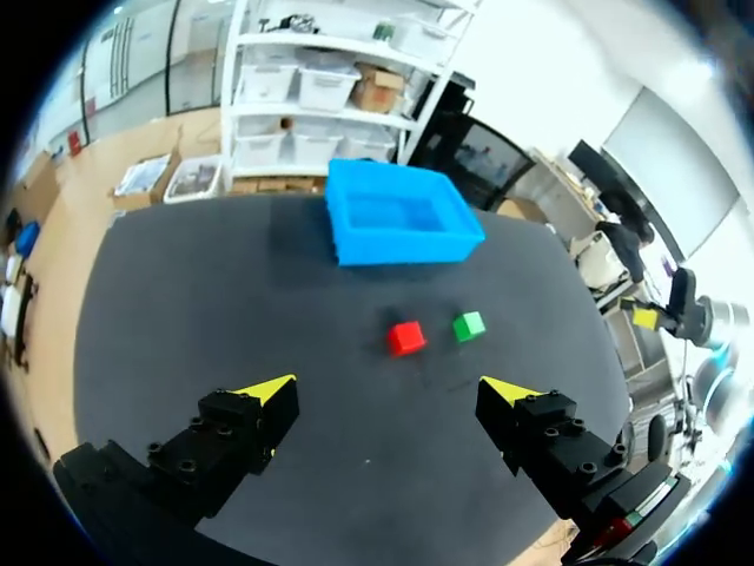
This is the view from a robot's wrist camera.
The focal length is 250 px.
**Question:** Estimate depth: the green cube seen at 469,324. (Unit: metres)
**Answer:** 0.318

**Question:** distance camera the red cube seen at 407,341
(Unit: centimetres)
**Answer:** 27.5

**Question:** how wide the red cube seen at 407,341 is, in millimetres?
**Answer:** 40

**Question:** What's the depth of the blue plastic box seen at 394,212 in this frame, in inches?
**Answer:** 16.8

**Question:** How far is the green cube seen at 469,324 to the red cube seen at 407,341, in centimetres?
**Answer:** 9.8

